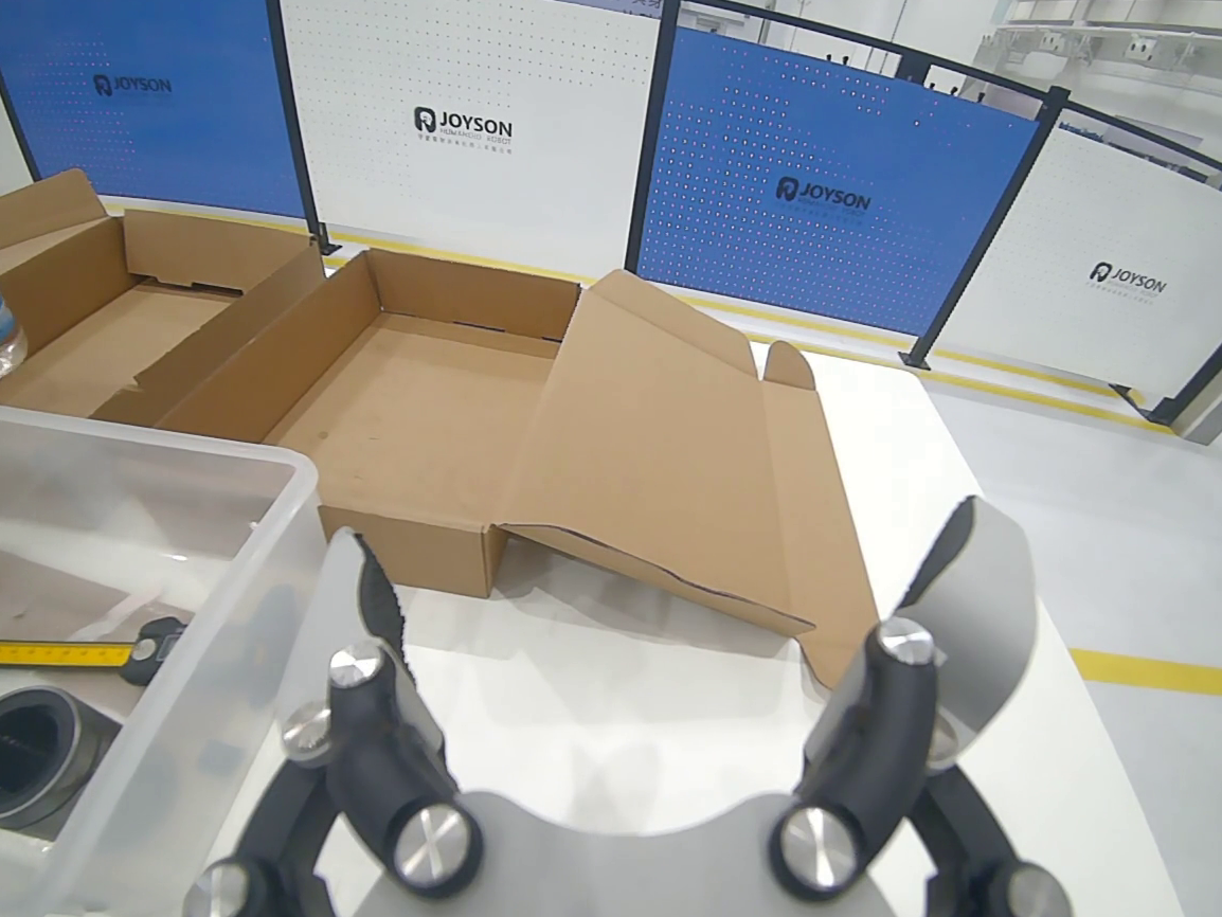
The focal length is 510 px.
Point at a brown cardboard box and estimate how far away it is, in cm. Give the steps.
Location: (640, 447)
Edge pixels: (230, 360), (848, 507)
Apparent size = sqrt((848 - 230)^2 + (507 - 360)^2) = 635 px
True size: about 48.1 cm
Distance = focal length * true size / apparent size = 510 * 48.1 / 635 = 38.6 cm
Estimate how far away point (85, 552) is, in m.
0.291
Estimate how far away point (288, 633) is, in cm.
23.6
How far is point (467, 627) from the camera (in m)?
0.303
